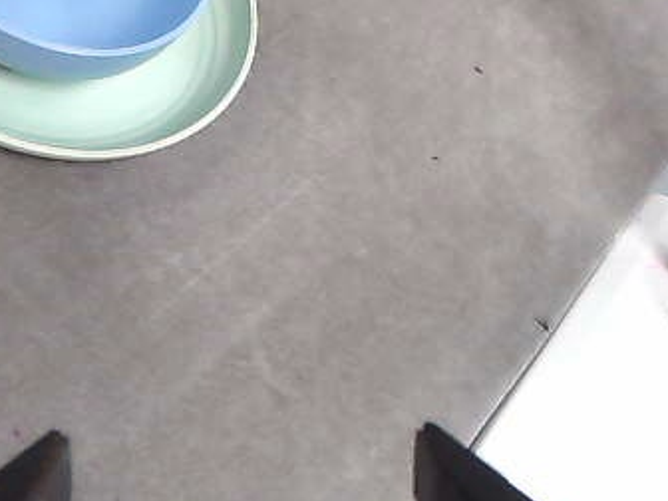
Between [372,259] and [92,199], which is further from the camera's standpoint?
[372,259]

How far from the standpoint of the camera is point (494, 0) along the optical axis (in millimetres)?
585

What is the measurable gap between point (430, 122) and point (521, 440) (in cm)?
18.0

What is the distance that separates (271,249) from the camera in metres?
0.43

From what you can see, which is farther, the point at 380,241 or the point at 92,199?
the point at 380,241

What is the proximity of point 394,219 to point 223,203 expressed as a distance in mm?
95

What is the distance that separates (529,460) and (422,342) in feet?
0.25

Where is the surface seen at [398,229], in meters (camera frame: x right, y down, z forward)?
(0.033, -0.011, 0.471)

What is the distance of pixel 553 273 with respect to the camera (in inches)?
20.01

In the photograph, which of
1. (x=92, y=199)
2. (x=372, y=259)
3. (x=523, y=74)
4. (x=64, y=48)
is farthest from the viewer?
(x=523, y=74)

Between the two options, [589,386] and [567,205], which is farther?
[567,205]

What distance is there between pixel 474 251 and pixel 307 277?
10.4 cm

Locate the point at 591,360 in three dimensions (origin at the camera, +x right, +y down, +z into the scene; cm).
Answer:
(13.4, 5.8, 49.1)

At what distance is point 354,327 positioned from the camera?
1.422 ft

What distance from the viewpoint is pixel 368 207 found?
468 millimetres

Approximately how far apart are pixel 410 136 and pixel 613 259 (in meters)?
0.14

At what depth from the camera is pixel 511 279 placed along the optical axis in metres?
0.49

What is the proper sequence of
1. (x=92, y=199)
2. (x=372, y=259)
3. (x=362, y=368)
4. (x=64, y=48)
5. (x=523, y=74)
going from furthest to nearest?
(x=523, y=74), (x=372, y=259), (x=362, y=368), (x=92, y=199), (x=64, y=48)

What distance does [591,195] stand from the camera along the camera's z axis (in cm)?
55.0

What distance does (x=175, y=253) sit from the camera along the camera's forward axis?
40.3 centimetres

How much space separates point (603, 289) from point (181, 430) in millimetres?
263

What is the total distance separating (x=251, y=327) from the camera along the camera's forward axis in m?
0.41

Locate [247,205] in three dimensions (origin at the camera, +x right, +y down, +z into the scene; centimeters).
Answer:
(-4.2, -2.2, 43.2)
